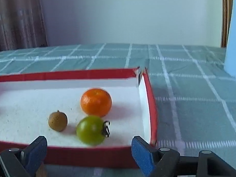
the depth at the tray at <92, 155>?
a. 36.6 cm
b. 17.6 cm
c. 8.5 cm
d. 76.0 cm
b
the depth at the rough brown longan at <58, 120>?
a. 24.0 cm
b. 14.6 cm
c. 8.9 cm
a
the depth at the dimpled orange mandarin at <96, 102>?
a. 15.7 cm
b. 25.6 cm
b
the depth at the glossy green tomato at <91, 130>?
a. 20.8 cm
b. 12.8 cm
a
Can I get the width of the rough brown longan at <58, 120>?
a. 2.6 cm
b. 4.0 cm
a
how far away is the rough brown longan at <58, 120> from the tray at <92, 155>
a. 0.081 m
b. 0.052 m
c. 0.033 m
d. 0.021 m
a
